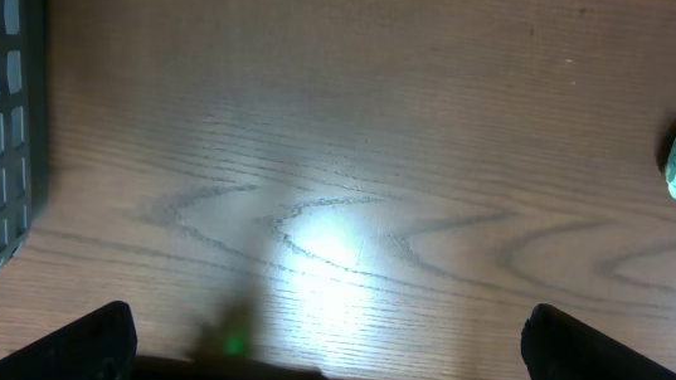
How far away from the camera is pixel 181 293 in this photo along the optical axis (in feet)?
1.225

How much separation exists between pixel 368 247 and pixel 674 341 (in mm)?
325

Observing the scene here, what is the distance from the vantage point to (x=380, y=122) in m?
0.325

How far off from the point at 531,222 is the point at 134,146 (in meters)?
0.341

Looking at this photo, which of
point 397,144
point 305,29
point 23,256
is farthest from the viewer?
point 23,256

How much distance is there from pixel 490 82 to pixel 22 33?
0.327m

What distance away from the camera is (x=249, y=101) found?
0.315m

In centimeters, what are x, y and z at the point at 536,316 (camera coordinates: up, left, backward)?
(-2.8, -4.5, -9.3)

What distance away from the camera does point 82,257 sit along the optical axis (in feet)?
1.171

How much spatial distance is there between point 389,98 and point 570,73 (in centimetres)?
14.1

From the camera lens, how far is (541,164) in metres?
0.342

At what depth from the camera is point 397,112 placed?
32.3 cm

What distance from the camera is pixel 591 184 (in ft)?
1.149

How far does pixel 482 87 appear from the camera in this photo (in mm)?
319

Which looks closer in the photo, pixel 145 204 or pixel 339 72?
pixel 339 72

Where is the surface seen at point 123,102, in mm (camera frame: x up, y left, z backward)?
(68, 167, -312)

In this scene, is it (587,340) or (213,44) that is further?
(213,44)

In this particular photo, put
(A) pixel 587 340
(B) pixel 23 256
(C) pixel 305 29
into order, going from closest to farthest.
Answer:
(A) pixel 587 340, (C) pixel 305 29, (B) pixel 23 256

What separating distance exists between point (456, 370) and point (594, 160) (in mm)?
239

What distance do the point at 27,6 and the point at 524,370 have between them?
0.519 m

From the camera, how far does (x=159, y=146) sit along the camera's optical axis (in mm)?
325

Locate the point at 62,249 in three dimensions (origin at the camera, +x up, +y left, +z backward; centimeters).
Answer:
(-5.3, 24.4, -35.3)

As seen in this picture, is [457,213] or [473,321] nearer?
[457,213]
